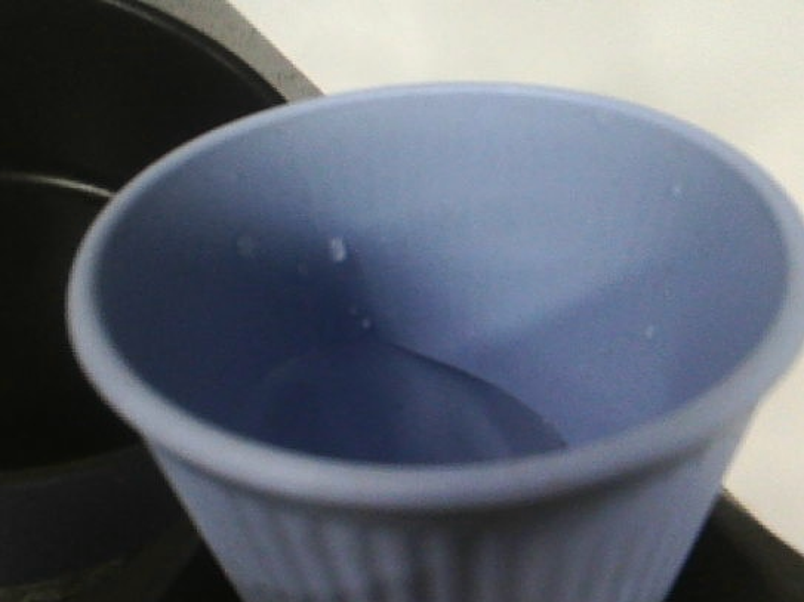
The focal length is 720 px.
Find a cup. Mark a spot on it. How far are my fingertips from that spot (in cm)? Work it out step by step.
Where the fingertips would meet: at (460, 536), depth ≈ 11.7 cm
Cup: at (441, 343), depth ≈ 15.2 cm
Forward = object depth - fingertip depth = 15.2 - 11.7 = 3.5 cm
Right of the fingertips ≈ -0.4 cm
Down from the fingertips ≈ -3.1 cm
Straight-line distance = √(forward² + right² + down²) = √(3.5² + (-0.4)² + (-3.1)²) = 4.7 cm
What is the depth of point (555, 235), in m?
0.135
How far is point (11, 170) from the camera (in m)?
0.269
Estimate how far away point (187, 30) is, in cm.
22.7
